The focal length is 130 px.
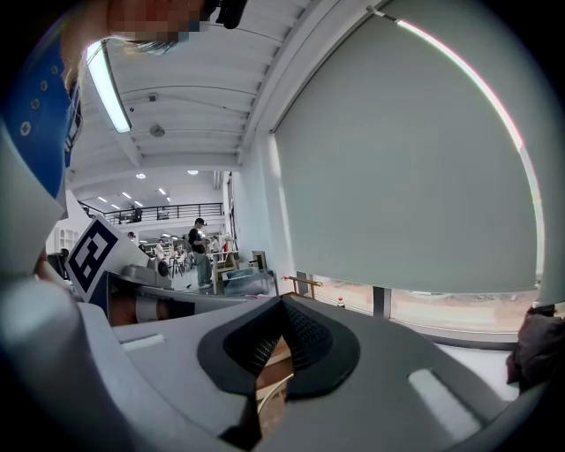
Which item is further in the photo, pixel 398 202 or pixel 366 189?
pixel 366 189

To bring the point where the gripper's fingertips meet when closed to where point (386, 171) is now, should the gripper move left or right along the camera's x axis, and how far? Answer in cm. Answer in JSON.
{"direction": "right", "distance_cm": 53.5}

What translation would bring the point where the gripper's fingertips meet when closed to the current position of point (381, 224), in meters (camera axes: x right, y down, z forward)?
(0.527, -0.082, 0.504)

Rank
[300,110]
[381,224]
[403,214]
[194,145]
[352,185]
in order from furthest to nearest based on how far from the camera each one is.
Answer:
[194,145]
[300,110]
[352,185]
[381,224]
[403,214]

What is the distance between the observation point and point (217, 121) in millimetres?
1551

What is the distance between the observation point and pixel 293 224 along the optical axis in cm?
137.7

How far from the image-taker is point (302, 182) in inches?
46.38

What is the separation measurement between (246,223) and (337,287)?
1718 millimetres

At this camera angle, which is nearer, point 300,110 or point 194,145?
point 300,110

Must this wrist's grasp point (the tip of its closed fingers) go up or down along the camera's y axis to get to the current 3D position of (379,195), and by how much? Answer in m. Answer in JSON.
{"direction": "up", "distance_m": 0.236}

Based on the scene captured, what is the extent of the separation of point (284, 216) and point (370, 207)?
953mm

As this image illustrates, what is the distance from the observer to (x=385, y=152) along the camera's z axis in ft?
1.744

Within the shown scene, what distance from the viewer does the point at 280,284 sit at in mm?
1375

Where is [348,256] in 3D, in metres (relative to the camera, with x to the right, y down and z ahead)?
(0.429, 0.172, 0.818)

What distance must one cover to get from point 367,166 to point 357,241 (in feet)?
1.455

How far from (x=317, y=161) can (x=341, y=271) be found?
85.1 cm

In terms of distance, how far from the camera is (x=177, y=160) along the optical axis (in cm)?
187.9

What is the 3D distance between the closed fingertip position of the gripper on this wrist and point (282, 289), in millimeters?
1395

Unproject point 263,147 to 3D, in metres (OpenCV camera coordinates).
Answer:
(-0.246, -1.050, 1.540)

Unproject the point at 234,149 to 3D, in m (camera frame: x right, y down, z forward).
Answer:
(-0.911, -1.518, 2.219)

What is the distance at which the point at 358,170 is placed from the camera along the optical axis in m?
0.690

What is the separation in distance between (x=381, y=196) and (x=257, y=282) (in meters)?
1.230

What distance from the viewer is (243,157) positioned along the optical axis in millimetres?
2203

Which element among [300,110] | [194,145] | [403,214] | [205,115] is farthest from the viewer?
[194,145]

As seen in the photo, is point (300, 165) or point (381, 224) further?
point (300, 165)

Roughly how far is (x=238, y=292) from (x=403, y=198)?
54.50 inches

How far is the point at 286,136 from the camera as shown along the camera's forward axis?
1.317m
